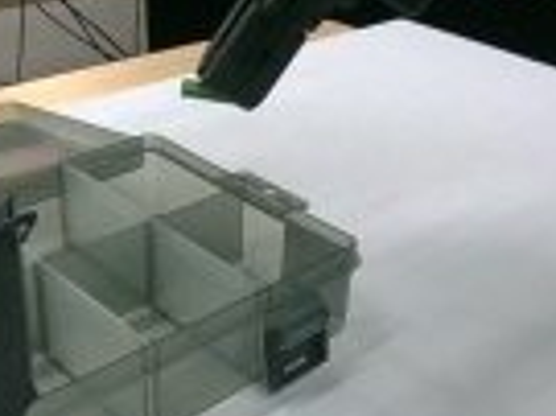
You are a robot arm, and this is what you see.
[INFO] point (488, 80) distance to camera: 646 mm
[INFO] point (43, 261) camera distance: 308 mm
[INFO] point (372, 203) camera range: 456 mm
